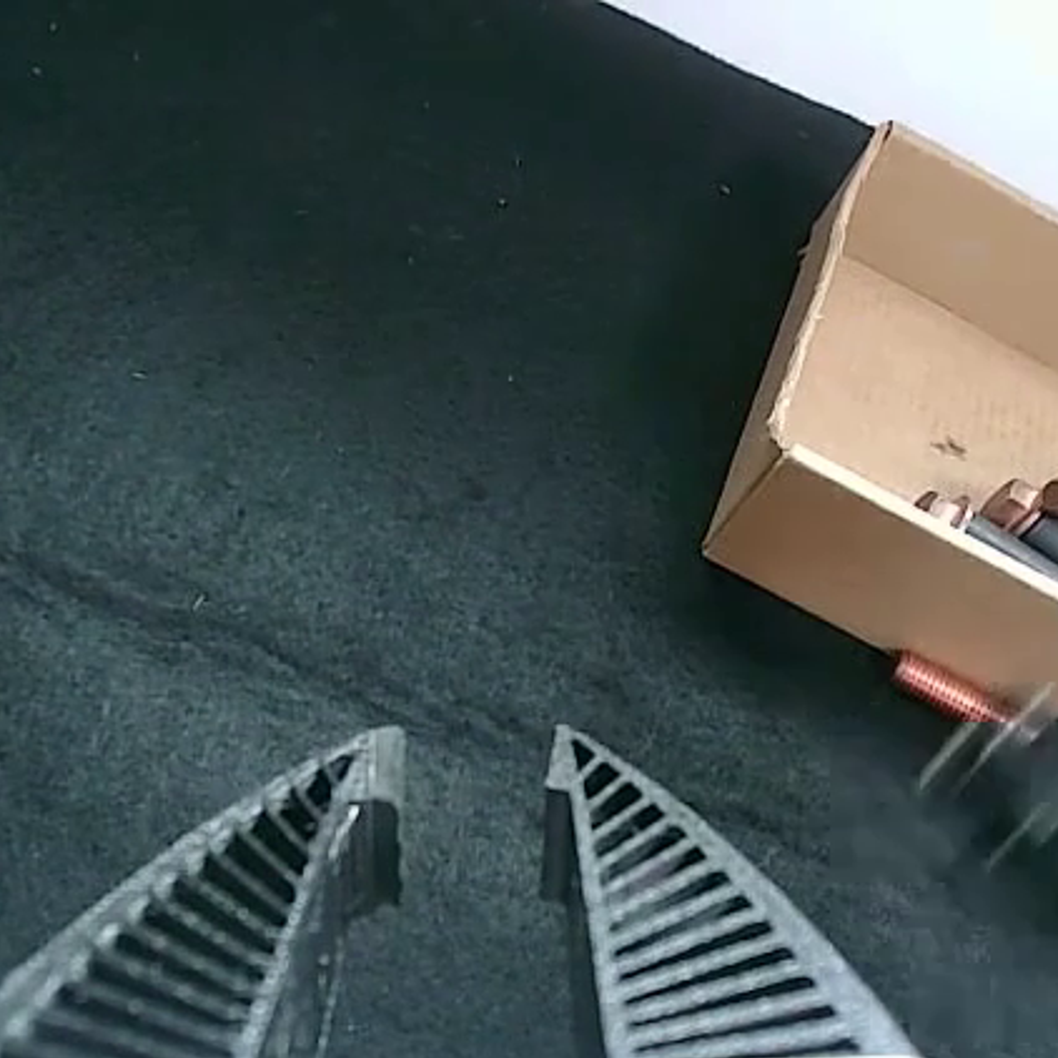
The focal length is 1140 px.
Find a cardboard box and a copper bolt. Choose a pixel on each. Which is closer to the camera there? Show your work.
Cardboard box: pixel (974, 344), depth ~ 32.3 cm
Copper bolt: pixel (928, 683), depth ~ 24.3 cm
Depths: 24.3 < 32.3
Closer: copper bolt
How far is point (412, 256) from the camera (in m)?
0.257
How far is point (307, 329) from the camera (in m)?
0.234
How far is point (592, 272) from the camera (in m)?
0.277
